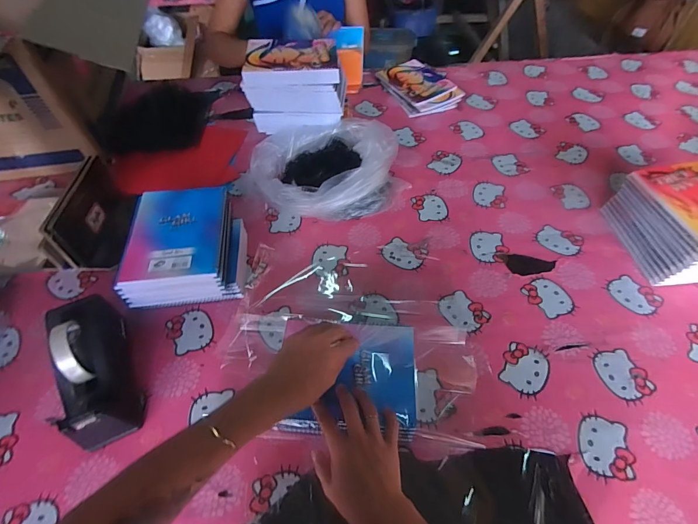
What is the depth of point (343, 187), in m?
0.72
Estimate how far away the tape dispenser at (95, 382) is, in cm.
52.6
